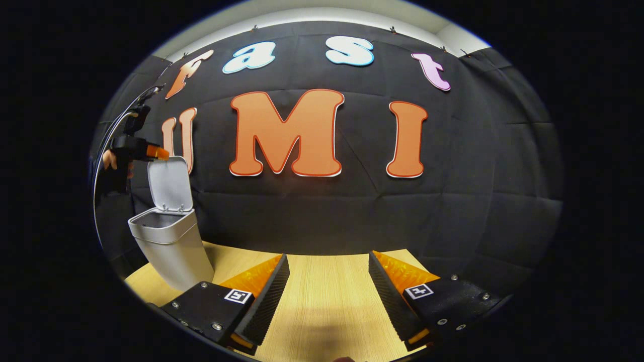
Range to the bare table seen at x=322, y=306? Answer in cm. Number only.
40.2

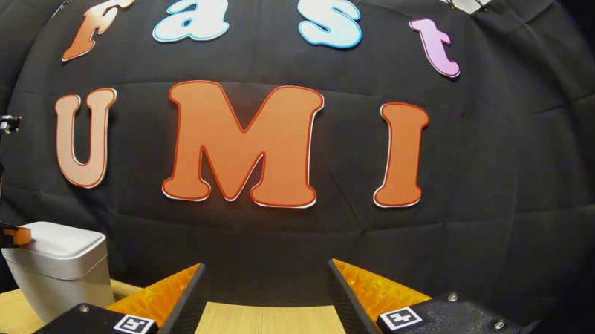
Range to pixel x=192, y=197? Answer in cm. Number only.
59.4

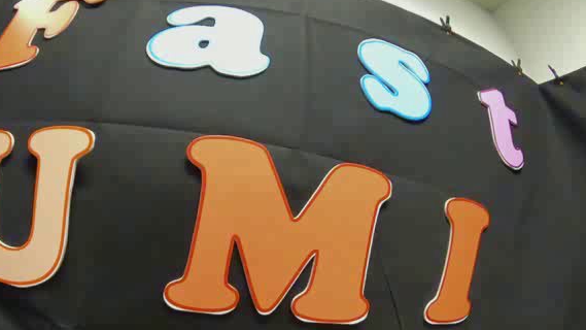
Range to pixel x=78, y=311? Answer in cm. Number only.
41.8

